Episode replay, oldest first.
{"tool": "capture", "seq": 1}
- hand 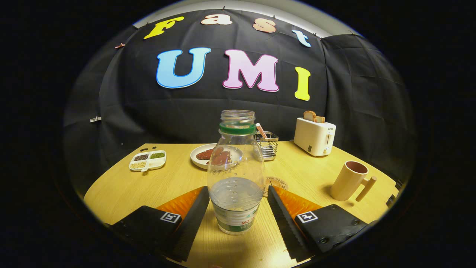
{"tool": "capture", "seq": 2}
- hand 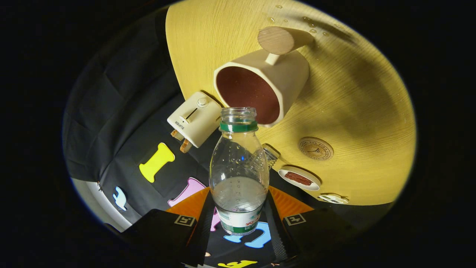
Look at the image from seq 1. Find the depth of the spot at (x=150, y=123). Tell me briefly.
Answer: It's 56.4 centimeters away.
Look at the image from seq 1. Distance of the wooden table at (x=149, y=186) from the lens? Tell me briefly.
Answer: 24.0 centimeters, roughly.
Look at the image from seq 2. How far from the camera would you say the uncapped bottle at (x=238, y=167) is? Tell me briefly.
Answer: The uncapped bottle at (x=238, y=167) sits about 9.4 centimeters away.
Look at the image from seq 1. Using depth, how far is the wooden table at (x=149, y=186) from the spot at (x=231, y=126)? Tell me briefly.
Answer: Estimated: 32.8 centimeters.
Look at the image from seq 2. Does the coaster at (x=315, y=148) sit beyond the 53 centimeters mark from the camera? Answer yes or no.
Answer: No.
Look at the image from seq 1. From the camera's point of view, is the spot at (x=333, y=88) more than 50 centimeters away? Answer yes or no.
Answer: Yes.
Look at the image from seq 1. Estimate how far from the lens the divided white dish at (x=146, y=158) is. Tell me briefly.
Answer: It's 37.4 centimeters away.
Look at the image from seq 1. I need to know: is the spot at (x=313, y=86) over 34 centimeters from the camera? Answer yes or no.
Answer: Yes.
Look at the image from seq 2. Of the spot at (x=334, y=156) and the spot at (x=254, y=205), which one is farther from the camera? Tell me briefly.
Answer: Probably the spot at (x=334, y=156).
